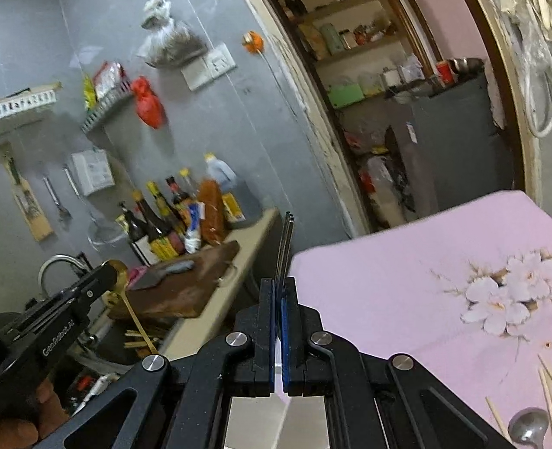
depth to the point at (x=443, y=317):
26.8 cm
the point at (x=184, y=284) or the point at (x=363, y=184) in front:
the point at (x=184, y=284)
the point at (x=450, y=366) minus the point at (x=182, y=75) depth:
-51.2 cm
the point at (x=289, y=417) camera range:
14.7 cm
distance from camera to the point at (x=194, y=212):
84.3 cm
